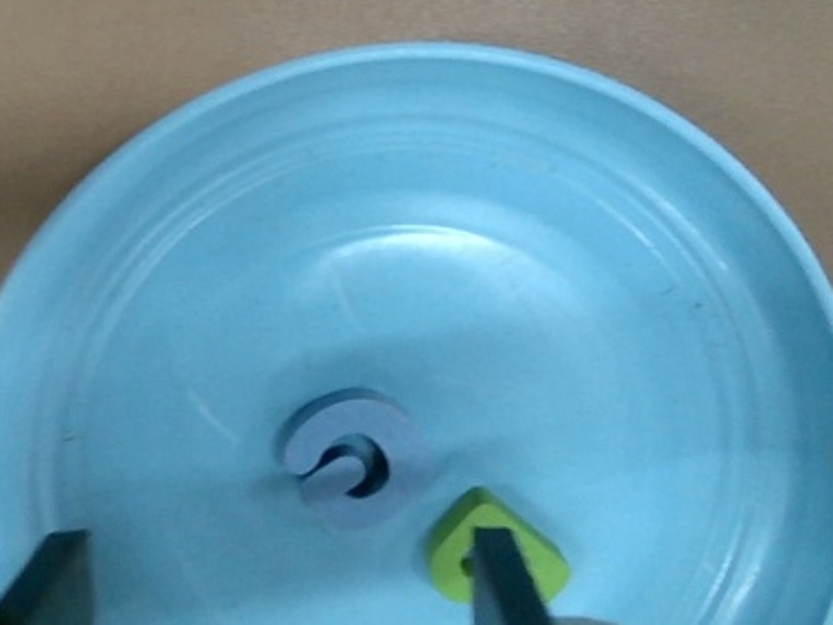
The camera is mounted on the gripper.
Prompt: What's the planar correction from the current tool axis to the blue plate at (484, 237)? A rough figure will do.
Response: 4 centimetres right and 6 centimetres up

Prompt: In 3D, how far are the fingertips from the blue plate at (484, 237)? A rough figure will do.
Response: ~8 centimetres

